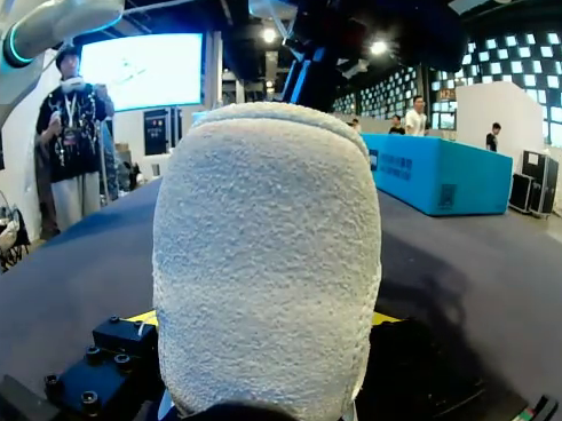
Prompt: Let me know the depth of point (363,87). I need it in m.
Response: Estimated at 6.177 metres.

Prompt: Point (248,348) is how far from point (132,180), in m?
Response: About 3.961 metres apart.

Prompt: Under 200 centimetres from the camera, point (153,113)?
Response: No

